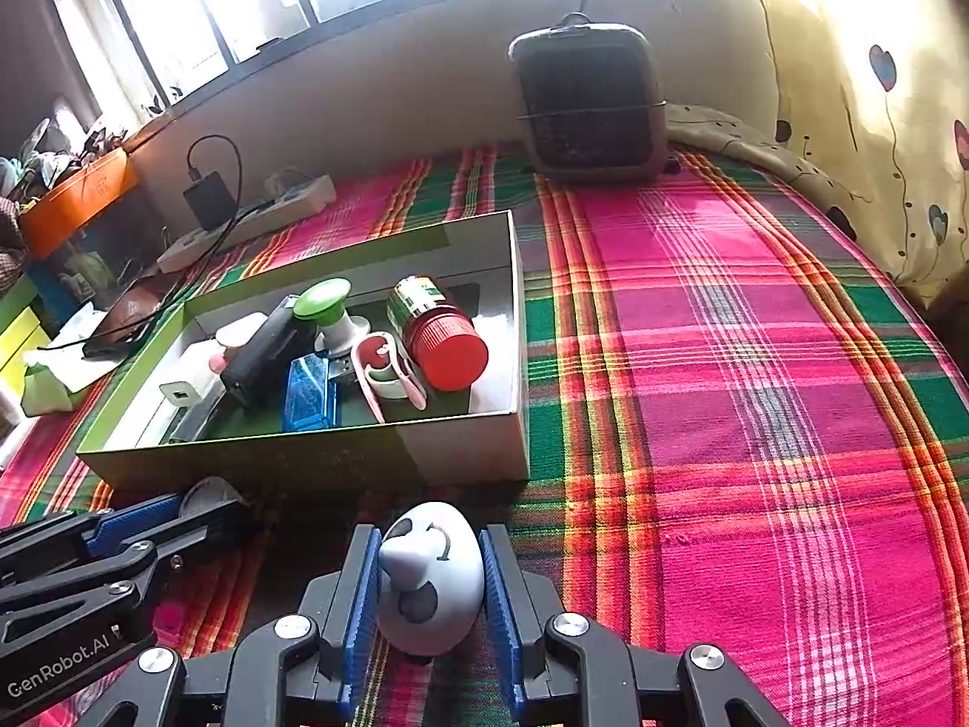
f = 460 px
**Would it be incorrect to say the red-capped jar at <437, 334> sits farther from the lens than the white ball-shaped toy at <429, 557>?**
No

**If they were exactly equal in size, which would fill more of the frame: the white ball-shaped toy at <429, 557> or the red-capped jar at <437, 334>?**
The white ball-shaped toy

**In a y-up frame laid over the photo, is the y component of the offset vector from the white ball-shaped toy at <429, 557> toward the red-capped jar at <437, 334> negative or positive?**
Positive

